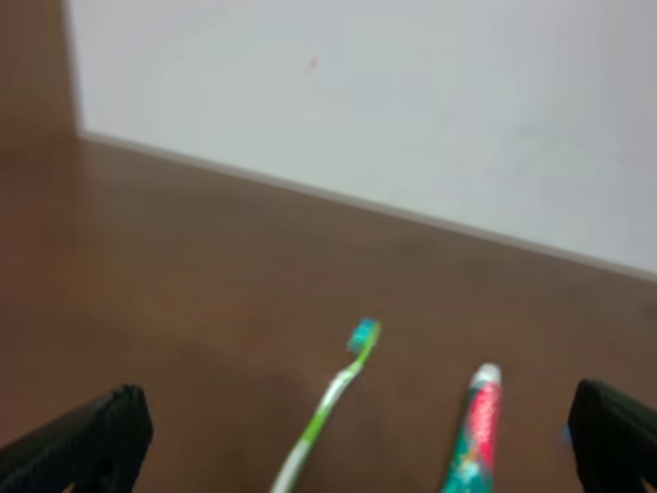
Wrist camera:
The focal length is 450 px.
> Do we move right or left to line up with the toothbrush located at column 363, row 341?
right
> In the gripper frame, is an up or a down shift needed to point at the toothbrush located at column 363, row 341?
down
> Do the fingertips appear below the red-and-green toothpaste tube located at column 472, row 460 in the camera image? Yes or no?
no
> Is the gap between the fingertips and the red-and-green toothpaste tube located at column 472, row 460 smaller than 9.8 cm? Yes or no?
no
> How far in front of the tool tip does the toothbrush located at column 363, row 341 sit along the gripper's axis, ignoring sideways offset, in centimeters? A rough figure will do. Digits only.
25
